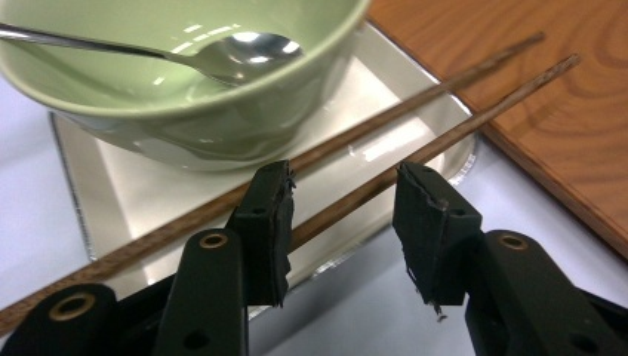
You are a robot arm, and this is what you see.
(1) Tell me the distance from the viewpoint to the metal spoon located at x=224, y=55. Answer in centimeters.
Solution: Approximately 13.6 centimeters.
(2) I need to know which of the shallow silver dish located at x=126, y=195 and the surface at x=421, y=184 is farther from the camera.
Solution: The shallow silver dish located at x=126, y=195 is farther.
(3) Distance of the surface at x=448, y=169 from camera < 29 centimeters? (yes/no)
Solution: yes
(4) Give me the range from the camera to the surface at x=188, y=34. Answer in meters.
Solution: It's 0.156 meters away.
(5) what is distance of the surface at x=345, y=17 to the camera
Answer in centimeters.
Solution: Depth: 12.1 centimeters.
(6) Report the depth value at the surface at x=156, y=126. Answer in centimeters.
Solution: 8.1 centimeters.
